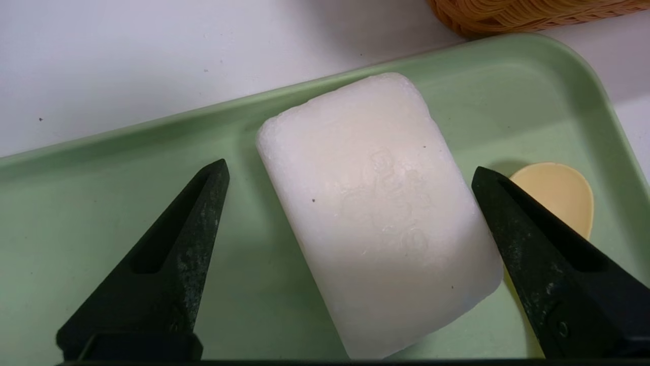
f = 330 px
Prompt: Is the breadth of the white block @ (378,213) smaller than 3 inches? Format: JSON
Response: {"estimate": true}

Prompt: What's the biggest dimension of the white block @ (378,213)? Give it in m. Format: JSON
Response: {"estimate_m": 0.082}

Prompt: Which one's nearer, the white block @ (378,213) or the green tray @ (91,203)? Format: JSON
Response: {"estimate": "white block"}

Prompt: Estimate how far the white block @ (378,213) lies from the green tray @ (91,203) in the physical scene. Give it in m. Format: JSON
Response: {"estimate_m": 0.106}

